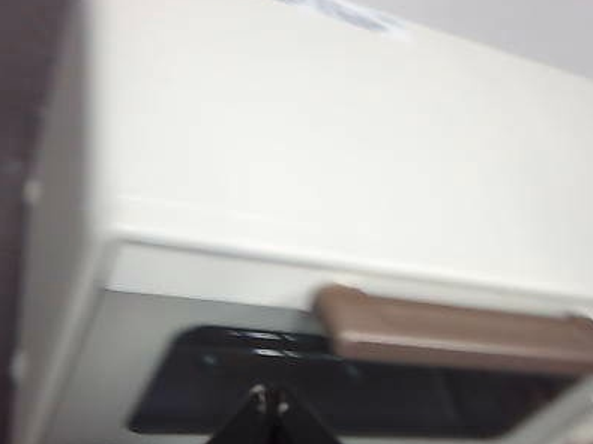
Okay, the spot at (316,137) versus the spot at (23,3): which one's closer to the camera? spot at (316,137)
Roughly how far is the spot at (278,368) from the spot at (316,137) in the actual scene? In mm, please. 101
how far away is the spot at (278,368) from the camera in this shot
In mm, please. 295
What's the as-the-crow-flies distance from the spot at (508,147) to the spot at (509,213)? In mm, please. 59
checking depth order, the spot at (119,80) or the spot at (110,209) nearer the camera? spot at (110,209)
